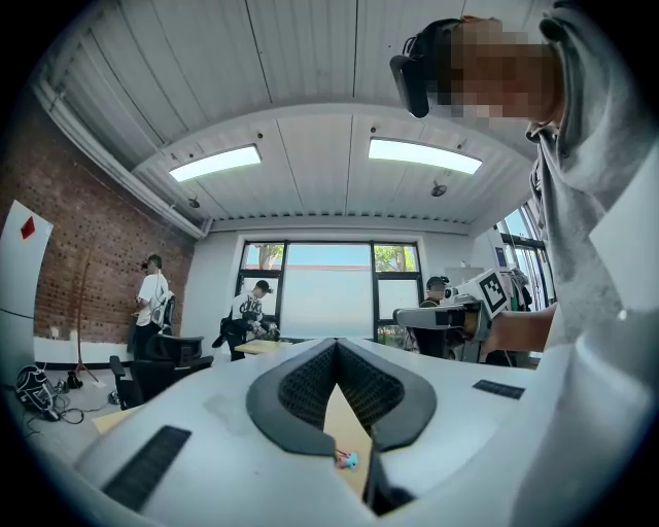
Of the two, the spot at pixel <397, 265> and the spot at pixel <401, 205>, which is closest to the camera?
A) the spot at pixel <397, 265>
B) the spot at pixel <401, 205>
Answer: B
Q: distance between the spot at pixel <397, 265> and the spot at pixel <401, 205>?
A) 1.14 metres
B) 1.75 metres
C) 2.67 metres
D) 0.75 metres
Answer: A
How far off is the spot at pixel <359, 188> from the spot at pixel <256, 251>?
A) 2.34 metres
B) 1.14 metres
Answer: A
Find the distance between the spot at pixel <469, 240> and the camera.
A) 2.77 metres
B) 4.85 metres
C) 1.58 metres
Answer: A
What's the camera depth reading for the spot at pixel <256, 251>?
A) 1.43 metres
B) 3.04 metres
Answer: B
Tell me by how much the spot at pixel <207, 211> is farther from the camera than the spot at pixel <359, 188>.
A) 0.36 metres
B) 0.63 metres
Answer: A
